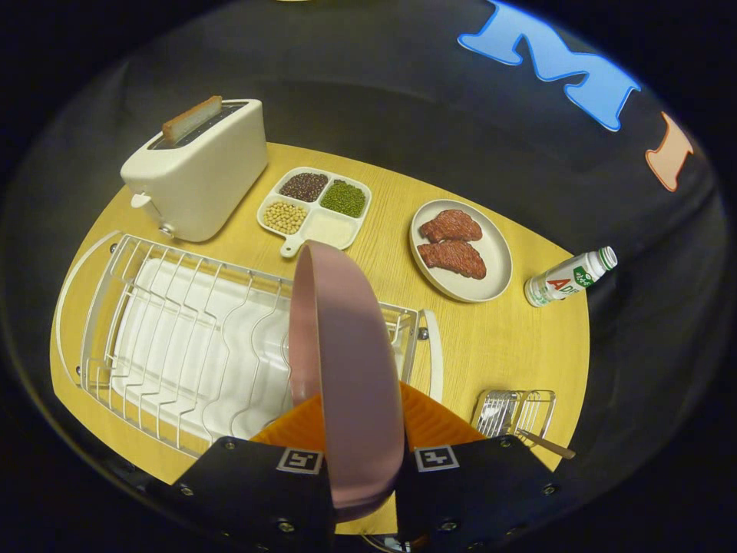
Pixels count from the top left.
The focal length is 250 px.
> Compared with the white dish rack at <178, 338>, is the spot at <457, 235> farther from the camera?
yes
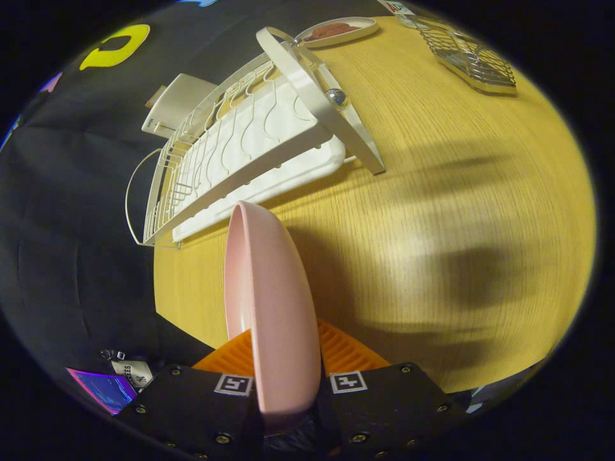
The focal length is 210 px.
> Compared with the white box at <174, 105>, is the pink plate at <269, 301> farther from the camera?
no
